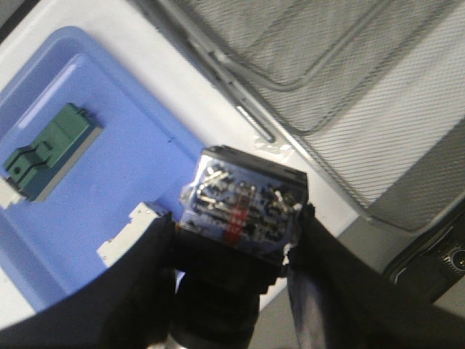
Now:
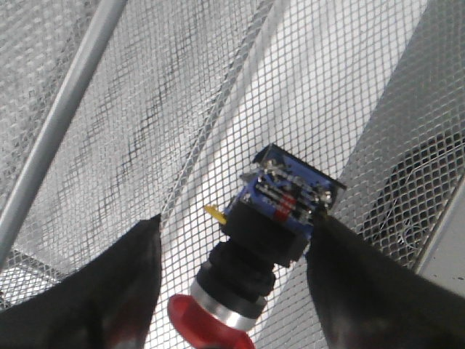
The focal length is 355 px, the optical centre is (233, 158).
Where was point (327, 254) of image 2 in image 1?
on the gripper
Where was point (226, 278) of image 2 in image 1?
moved
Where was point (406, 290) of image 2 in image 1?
on the gripper
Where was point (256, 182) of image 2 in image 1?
moved
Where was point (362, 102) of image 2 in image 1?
out of view
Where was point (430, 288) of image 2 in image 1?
on the gripper
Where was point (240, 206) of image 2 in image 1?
moved
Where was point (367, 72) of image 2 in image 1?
out of view
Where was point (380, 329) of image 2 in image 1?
on the gripper
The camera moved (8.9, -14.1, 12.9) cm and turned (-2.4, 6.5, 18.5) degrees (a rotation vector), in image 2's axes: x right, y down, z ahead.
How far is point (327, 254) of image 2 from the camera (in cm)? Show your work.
Match in image 1: it moves with the camera, so can't triangulate
Depth by eye ≈ 9.8 cm
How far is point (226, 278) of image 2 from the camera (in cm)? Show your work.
Match in image 1: it moved, so can't triangulate
Depth by eye ≈ 13.3 cm
